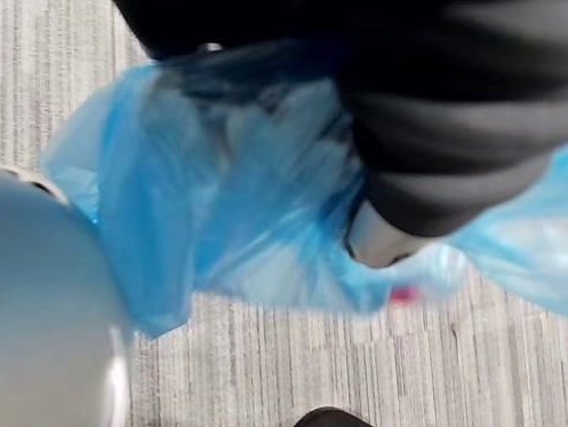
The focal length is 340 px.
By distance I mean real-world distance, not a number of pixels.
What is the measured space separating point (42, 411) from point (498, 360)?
101.4 cm

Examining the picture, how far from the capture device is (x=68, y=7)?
57.1cm

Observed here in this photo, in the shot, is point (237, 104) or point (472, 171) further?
point (237, 104)

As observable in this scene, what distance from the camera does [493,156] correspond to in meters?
0.056

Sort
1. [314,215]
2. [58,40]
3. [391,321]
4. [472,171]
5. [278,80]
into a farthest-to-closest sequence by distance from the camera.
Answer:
[391,321], [58,40], [314,215], [278,80], [472,171]

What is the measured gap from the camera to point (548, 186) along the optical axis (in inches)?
3.53

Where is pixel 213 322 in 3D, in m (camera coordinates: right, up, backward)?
(-0.126, -0.194, -0.612)

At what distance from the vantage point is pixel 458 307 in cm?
82.4

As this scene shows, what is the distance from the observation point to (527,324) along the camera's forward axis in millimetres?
908

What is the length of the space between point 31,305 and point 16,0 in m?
0.629

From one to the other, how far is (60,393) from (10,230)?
0.064 metres

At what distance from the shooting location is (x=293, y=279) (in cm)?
13.0

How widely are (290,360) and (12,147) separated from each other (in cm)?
57.3

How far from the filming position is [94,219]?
15.8 centimetres

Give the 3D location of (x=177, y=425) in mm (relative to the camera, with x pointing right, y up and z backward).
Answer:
(-178, -355, -571)

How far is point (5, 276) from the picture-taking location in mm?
125

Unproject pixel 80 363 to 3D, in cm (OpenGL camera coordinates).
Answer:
(-8.0, -5.9, -13.7)

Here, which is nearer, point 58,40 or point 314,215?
point 314,215

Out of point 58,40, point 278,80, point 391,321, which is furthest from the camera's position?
point 391,321

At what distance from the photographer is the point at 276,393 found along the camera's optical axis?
2.100ft

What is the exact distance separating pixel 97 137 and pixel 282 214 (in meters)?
0.077

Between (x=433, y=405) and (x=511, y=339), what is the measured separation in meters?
0.301

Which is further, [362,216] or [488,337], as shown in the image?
[488,337]
